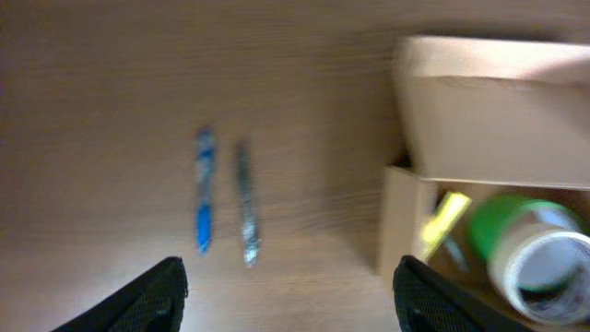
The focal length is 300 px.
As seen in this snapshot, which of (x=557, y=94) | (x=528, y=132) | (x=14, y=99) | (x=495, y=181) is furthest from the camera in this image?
(x=14, y=99)

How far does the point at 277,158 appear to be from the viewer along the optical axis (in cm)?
33.9

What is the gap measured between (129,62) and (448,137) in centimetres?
34.0

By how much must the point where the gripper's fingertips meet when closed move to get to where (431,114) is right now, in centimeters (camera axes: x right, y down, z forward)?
(12.8, -8.3, 18.6)

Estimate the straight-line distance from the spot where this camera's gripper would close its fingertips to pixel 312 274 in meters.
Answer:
0.274

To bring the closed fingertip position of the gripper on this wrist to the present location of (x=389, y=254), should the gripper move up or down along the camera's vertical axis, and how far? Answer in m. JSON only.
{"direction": "down", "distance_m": 0.060}

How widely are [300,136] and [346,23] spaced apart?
132 mm

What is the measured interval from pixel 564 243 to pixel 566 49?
0.191 metres

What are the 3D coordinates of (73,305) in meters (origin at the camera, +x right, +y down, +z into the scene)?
(-0.273, 0.169, 0.362)

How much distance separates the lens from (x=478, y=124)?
27.6 centimetres

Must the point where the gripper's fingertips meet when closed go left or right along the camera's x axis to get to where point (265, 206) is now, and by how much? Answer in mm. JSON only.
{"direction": "left", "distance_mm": 34}

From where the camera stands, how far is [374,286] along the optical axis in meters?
0.353

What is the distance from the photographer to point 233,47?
0.327 m

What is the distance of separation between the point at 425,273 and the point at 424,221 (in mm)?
184

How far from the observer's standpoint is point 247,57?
328 millimetres

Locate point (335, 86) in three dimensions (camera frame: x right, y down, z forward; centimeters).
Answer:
(4.2, -8.9, 33.0)

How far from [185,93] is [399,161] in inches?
9.90

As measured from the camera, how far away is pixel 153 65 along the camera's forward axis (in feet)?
1.086

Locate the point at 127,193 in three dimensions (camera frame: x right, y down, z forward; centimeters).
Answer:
(-19.7, 3.1, 34.6)

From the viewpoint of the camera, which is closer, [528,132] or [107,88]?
[528,132]

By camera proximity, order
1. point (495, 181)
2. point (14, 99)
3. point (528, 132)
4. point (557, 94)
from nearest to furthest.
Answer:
point (495, 181) → point (528, 132) → point (557, 94) → point (14, 99)

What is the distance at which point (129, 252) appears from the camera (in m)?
0.353

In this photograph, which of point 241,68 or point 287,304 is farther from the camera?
point 287,304

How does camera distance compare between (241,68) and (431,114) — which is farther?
(241,68)

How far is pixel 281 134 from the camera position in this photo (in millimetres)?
336

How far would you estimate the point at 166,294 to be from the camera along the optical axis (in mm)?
81

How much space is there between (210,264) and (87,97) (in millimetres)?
237
